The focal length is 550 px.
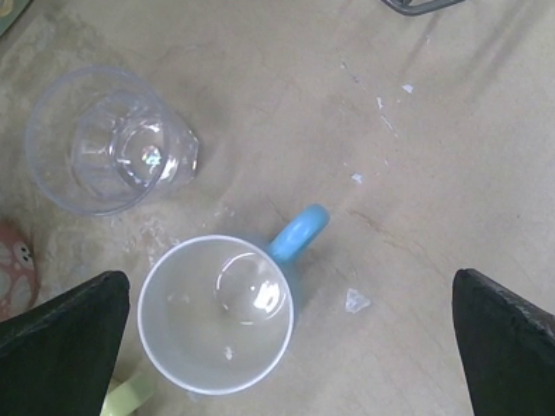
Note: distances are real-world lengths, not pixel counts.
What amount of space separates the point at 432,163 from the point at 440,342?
4.84 inches

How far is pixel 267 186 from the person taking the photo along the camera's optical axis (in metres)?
0.388

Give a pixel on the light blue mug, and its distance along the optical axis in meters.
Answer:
(214,315), 0.388 meters

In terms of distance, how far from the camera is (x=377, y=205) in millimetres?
376

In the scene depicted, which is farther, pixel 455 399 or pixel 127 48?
pixel 127 48

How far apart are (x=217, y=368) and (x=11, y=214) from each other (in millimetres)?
210

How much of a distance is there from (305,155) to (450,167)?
101 mm

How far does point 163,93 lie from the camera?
1.306 ft

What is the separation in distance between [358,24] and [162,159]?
16.8 cm

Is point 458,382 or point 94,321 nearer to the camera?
point 94,321

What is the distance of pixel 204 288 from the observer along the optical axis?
38.7 centimetres

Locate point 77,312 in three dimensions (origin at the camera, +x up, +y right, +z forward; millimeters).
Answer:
(-22, -43, 121)

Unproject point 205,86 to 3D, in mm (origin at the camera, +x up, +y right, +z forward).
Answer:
(87, -51, 393)

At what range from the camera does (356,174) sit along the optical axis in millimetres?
378

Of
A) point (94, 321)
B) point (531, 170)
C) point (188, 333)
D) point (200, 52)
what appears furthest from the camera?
point (200, 52)

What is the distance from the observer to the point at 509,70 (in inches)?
14.25

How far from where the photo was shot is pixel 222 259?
38.7 centimetres

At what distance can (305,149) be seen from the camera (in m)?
0.383
